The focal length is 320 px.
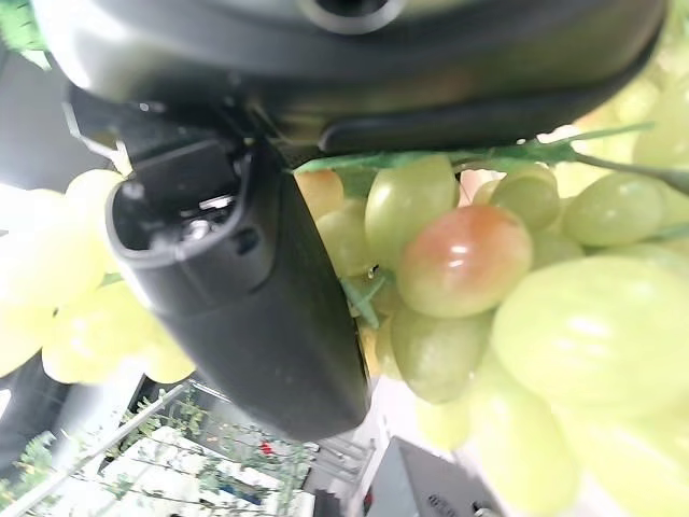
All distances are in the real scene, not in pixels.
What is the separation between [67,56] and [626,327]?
0.087m

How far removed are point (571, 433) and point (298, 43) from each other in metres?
0.079

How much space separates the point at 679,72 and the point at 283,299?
0.402ft

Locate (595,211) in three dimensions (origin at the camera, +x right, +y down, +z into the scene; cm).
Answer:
(5.8, -1.3, 7.4)

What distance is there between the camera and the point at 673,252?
66 millimetres

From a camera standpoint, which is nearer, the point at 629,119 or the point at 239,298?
the point at 239,298

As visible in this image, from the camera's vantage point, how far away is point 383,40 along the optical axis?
0.042m

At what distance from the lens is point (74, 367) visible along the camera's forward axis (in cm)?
8.0

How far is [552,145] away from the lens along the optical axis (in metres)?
0.076

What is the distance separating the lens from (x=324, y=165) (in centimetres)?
7.0

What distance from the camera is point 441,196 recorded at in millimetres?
73

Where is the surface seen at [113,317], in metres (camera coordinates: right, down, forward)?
(-0.057, 0.012, 0.082)

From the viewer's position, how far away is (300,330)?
0.064 meters

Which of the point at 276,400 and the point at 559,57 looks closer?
the point at 559,57

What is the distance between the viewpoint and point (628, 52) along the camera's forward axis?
48 millimetres

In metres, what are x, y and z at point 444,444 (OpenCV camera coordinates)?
(0.027, 0.046, 0.086)

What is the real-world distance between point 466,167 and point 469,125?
0.023m

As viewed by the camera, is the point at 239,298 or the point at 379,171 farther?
the point at 379,171

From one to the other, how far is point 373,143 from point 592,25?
3.4cm

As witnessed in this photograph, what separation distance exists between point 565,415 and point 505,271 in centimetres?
2.9

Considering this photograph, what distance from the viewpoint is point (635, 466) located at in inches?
2.04
